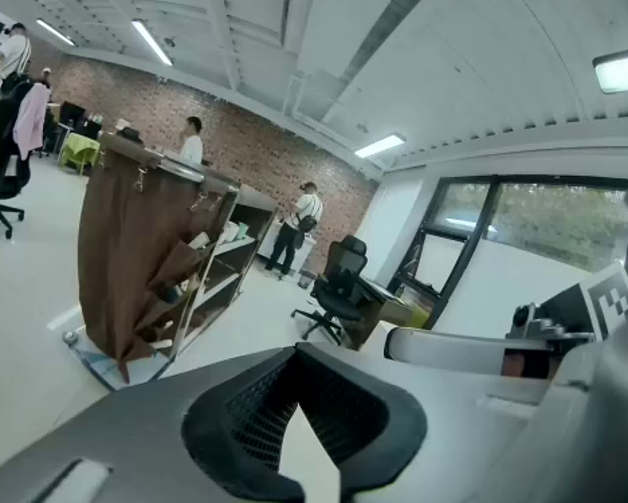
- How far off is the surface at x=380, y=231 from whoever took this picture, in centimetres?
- Looks like 351.1 centimetres.
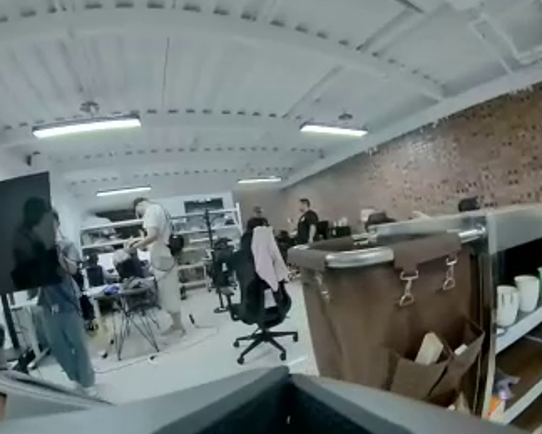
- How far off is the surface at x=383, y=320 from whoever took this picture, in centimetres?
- Looks like 37.9 centimetres.
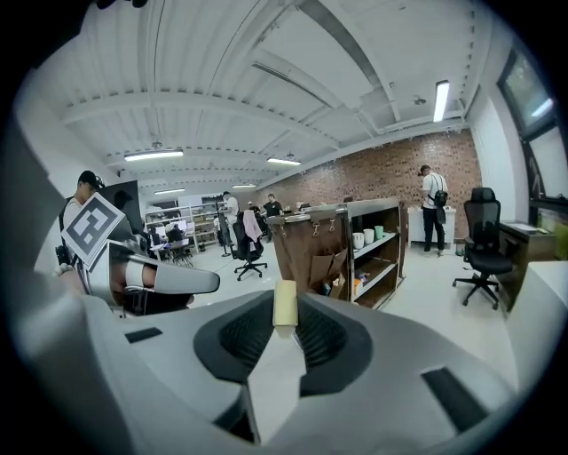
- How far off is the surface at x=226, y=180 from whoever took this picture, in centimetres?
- Looks like 504.3 centimetres.
